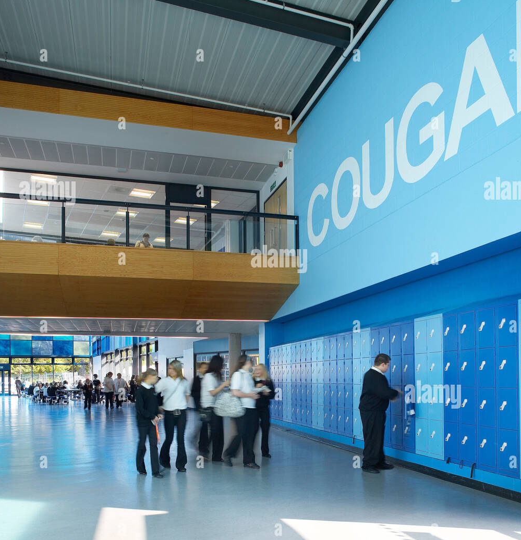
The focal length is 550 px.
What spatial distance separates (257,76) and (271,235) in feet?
10.8

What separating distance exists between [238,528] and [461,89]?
531 cm

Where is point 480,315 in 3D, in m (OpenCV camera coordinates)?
(2.61, 0.54, 6.45)

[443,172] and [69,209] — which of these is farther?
[69,209]

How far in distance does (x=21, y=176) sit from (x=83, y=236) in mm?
3886

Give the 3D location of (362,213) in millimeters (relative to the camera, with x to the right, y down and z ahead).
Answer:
(1672, -920, 9029)

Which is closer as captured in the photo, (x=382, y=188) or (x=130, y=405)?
(x=382, y=188)

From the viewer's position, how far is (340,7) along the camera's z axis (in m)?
9.20

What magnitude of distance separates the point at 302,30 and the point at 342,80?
1.29 metres

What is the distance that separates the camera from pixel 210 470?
293 inches

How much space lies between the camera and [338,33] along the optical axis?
9.51m

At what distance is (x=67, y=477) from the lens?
7271 mm

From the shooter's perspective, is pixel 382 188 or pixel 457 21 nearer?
pixel 457 21

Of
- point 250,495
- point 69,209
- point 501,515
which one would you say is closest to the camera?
point 501,515

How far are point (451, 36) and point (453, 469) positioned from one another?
532cm

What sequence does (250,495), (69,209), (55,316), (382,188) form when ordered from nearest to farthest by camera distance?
(250,495) → (382,188) → (69,209) → (55,316)

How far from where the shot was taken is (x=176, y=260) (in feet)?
36.7

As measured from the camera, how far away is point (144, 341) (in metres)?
31.5

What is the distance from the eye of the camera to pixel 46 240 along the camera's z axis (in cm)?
1065

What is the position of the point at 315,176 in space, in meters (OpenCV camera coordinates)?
(1.12, -1.91, 11.28)

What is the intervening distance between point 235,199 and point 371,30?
292 inches

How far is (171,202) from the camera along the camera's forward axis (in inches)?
569

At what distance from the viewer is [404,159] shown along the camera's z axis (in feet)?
25.0
